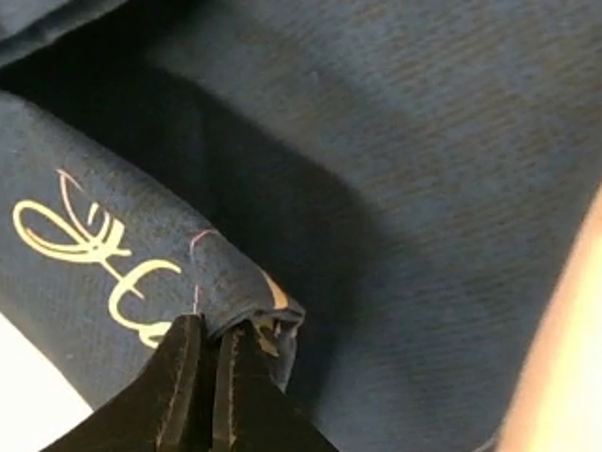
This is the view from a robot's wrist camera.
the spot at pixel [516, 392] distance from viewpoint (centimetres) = 19
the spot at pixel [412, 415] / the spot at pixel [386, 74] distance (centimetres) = 9
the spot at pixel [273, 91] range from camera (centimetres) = 18
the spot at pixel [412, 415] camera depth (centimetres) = 20
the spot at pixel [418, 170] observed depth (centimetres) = 17
